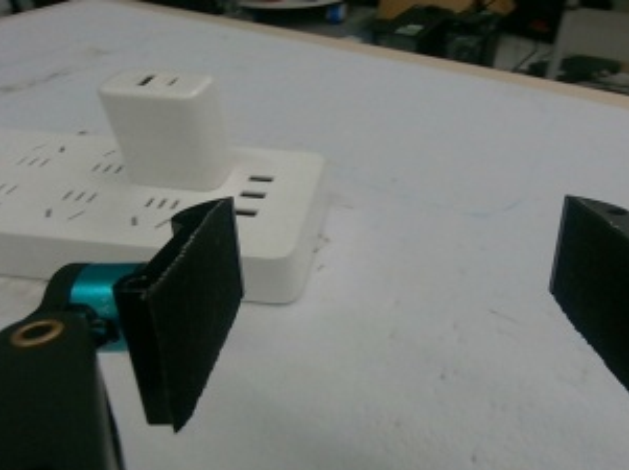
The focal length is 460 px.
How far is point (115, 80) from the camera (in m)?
0.20
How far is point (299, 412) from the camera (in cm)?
16.9
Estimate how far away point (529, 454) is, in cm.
15.9
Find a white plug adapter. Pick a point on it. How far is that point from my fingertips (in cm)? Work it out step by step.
Where the fingertips would meet: at (397, 276), depth ~ 11.2 cm
White plug adapter: at (159, 103), depth ~ 19.2 cm
Ahead = object depth - fingertip depth = 19.2 - 11.2 = 8.0 cm
Right of the fingertips ~ -9.4 cm
Down from the fingertips ~ -6.9 cm
Straight-line distance = sqrt(ahead**2 + right**2 + down**2) = sqrt(8.0**2 + (-9.4)**2 + (-6.9)**2) = 14.1 cm
